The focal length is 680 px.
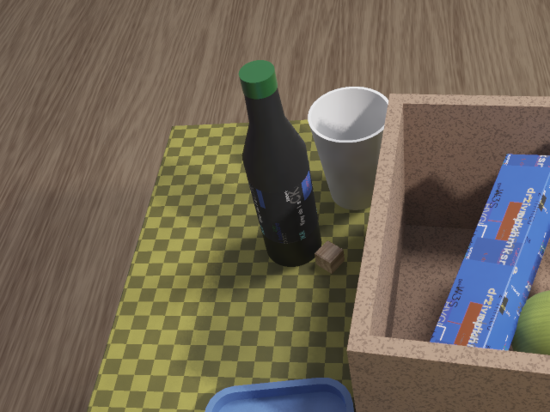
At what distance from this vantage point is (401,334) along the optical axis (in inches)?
24.92

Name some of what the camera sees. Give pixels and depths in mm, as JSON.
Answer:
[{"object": "bottle", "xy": [278, 171], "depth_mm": 604}, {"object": "block", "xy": [329, 257], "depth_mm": 683}, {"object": "box", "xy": [500, 258], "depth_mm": 512}, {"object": "cup", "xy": [353, 156], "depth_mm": 670}]

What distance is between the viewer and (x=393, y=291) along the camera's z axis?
61.8cm

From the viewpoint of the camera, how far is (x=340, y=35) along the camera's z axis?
211.2 centimetres

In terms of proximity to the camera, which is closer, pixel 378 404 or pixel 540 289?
pixel 378 404

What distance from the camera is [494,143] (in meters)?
0.607

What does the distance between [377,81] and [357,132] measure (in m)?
1.240

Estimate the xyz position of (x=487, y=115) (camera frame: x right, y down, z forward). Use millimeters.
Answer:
(183, -78, 585)

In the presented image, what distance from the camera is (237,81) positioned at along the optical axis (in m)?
2.039

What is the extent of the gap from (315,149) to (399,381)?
406 mm

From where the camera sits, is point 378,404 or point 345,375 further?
point 345,375

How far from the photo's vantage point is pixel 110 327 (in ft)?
4.968

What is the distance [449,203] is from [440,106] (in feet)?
0.420

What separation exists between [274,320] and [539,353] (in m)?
0.261

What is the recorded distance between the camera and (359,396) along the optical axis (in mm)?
492

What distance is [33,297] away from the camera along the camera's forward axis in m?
1.606

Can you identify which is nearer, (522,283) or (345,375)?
(522,283)

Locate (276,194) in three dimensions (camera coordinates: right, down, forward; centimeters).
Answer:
(0.1, -1.1, 62.4)
